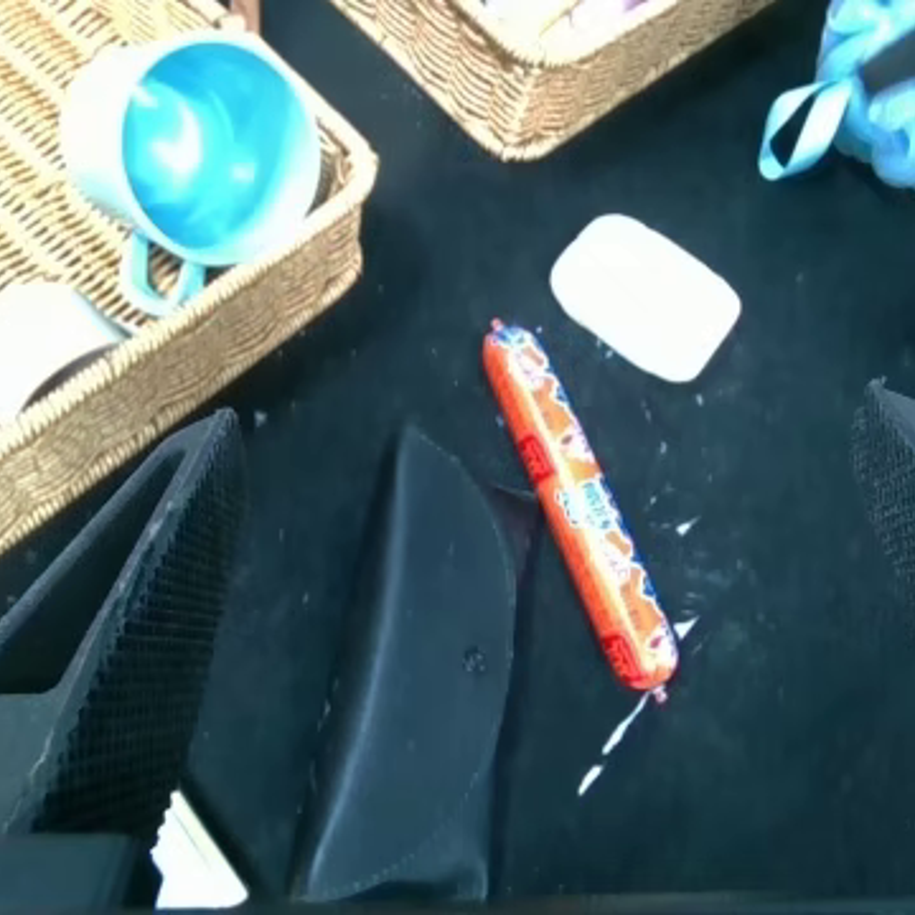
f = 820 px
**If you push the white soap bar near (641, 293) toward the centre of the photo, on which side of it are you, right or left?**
right

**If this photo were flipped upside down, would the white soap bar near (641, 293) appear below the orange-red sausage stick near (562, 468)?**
yes

